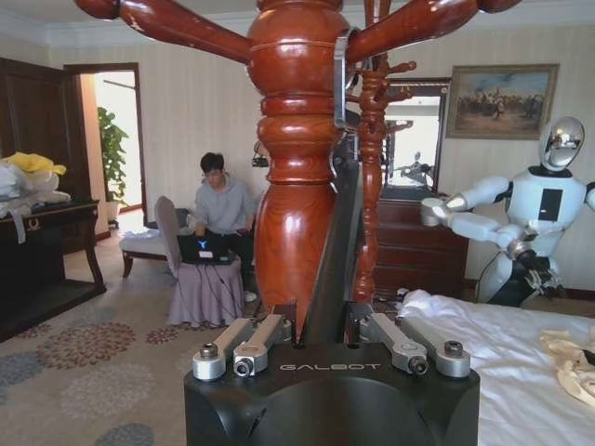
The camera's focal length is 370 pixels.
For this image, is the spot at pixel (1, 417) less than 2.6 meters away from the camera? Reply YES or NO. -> YES
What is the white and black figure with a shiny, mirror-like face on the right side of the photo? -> It is a humanoid robot.
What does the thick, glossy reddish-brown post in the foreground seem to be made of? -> It seems to be made of polished or varnished wood.
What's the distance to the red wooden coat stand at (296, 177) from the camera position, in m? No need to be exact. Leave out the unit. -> 0.3
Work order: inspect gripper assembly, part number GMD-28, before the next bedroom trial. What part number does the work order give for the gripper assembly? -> The part number given is GMD-28.
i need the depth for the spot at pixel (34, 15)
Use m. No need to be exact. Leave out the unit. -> 3.7
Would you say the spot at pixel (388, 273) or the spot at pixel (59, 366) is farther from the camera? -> spot at pixel (388, 273)
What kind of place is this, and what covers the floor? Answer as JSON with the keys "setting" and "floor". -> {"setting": "bedroom", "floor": "patterned carpet"}
